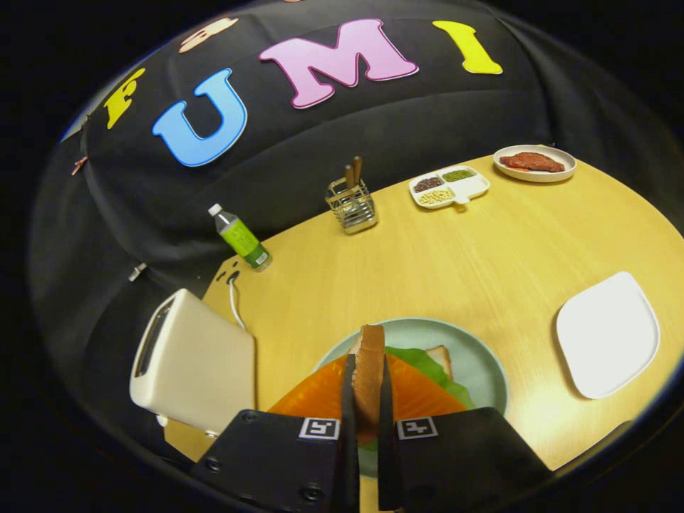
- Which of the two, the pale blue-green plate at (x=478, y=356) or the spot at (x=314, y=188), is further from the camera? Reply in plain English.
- That would be the spot at (x=314, y=188).
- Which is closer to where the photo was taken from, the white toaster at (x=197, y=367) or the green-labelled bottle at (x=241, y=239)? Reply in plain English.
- Should be the white toaster.
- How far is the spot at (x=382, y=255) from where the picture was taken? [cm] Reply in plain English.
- Close to 37.8 centimeters.
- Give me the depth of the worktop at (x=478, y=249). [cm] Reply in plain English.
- Somewhere near 28.7 centimeters.
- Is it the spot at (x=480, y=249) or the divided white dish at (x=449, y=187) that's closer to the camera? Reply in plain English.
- The spot at (x=480, y=249) is nearer the lens.
